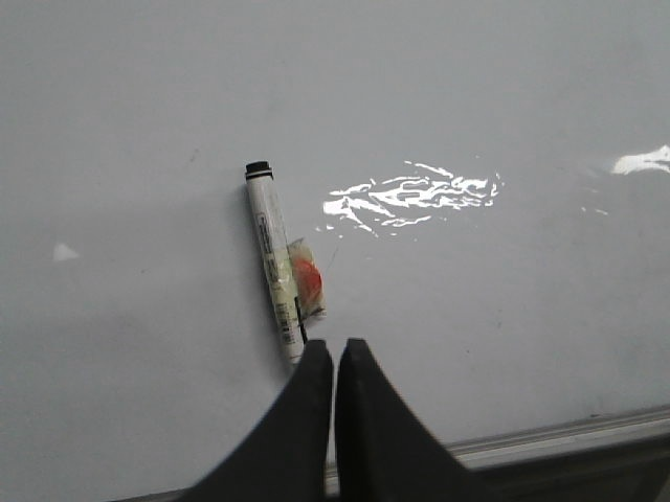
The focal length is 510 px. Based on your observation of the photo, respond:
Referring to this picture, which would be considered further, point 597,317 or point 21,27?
point 597,317

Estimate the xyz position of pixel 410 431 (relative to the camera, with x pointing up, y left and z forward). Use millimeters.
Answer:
(-30, -11, 78)

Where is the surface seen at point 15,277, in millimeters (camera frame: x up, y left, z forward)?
(-27, 182, 296)

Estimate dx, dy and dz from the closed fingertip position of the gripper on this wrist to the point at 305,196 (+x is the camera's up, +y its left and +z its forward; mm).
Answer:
(53, 18, 191)

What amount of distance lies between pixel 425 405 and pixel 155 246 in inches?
7.50

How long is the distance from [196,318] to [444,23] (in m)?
0.229

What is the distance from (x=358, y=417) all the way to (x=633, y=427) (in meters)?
0.327

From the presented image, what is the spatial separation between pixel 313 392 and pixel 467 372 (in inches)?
10.20

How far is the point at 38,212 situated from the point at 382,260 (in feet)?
0.656

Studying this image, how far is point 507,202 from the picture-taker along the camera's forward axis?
32.0 centimetres

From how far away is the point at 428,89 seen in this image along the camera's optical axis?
12.23 inches

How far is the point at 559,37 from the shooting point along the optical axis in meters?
0.315

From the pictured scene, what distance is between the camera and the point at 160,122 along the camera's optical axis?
0.977 feet

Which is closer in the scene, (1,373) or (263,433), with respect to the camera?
(263,433)

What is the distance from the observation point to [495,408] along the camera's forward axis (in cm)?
32.7

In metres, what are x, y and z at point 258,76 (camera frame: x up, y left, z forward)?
(0.089, 0.045, 0.301)

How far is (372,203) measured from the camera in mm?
312

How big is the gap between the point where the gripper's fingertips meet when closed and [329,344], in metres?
0.202

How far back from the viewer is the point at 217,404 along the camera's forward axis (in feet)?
1.017

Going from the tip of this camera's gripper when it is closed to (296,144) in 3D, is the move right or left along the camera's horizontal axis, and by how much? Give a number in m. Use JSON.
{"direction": "left", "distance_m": 0.023}

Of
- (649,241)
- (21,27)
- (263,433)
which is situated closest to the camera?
(263,433)

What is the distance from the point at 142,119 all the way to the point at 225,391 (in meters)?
0.166

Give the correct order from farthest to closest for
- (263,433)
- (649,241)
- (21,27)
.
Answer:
(649,241) > (21,27) > (263,433)

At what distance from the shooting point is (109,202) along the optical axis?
298 millimetres

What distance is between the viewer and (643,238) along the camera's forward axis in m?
0.329

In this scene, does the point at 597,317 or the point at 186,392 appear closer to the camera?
the point at 186,392

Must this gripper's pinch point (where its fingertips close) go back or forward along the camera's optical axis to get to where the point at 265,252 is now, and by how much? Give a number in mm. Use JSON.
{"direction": "forward", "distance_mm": 168}
